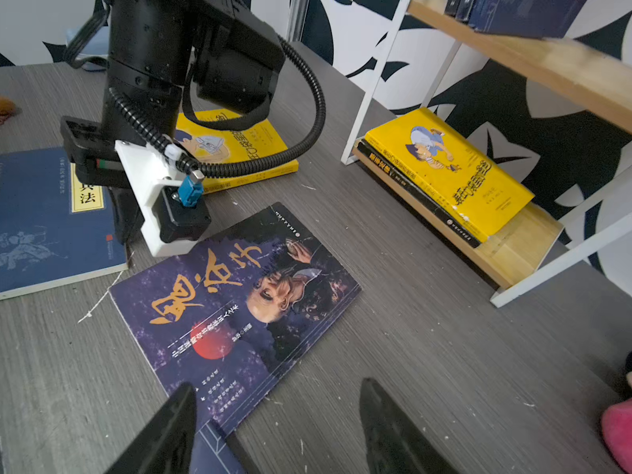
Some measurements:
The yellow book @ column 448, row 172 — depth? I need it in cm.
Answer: Approximately 40.7 cm
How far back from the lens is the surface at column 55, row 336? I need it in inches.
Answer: Approximately 7.9 in
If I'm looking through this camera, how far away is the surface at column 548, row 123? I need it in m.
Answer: Approximately 0.499 m
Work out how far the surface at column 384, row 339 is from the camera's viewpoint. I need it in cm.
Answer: Approximately 29.8 cm
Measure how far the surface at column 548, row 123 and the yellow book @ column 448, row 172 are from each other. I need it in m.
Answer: Approximately 0.234 m
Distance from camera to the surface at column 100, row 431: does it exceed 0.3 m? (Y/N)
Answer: N
